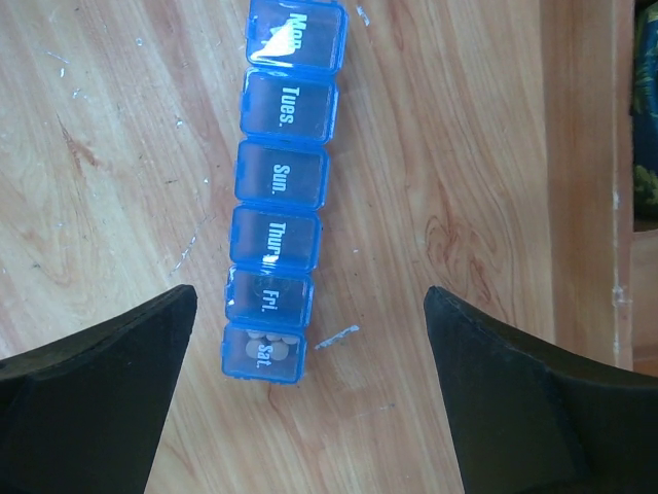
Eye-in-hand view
**Question:** I wonder if the spot at pixel <623, 107> is further away from the camera than the spot at pixel <417, 133>.
**Answer:** nope

**Question:** Can you tell me which is farther away, the spot at pixel <552, 396> or the spot at pixel <36, 138>? Reply in plain English.
**Answer:** Comparing how far the spot at pixel <552, 396> and the spot at pixel <36, 138> are from the camera, the farther is the spot at pixel <36, 138>.

**Question:** Depth to the spot at pixel <221, 331>, please. Reply in plain English.
**Answer:** The spot at pixel <221, 331> sits 213 mm from the camera.

**Question:** What's the length of the vector from the spot at pixel <221, 331> to the spot at pixel <623, 107>? Reply in plain English.
**Answer:** The spot at pixel <221, 331> and the spot at pixel <623, 107> are 200 mm apart.

**Question:** What's the camera depth reading for the spot at pixel <651, 293>? Reply in plain English.
**Answer:** The spot at pixel <651, 293> lies at roughly 199 mm from the camera.

**Question:** How far is the spot at pixel <393, 409> from me, looking through this camera? Reply in plain English.
**Answer:** The distance between the lens and the spot at pixel <393, 409> is 221 mm.

**Question:** What is the Euclidean distance between the spot at pixel <36, 138> and the spot at pixel <393, 409>? Reply in plain English.
**Answer:** Measured point to point, the spot at pixel <36, 138> and the spot at pixel <393, 409> are 230 mm apart.

**Question:** What distance separates the spot at pixel <651, 293> from the spot at pixel <417, 133>? Reply in plain English.
**Answer:** The direct distance between the spot at pixel <651, 293> and the spot at pixel <417, 133> works out to 143 mm.

